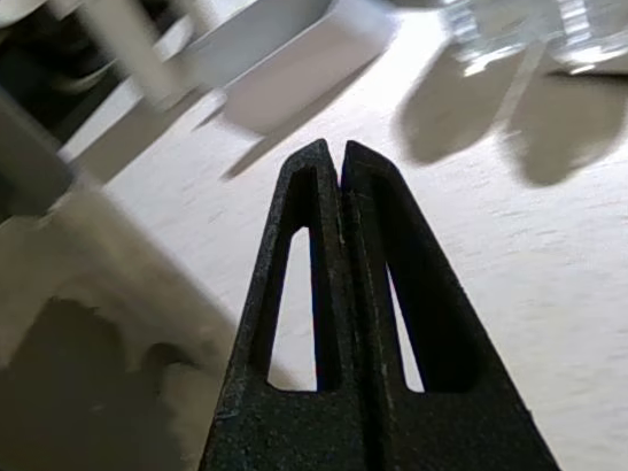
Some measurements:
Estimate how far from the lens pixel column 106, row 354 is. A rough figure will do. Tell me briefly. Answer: About 0.17 metres.
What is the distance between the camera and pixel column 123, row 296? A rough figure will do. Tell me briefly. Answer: 0.16 metres, roughly.
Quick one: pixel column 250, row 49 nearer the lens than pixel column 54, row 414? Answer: no
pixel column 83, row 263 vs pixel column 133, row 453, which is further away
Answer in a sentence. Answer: Pixel column 133, row 453 is deeper.
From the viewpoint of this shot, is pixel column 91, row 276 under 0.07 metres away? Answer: no
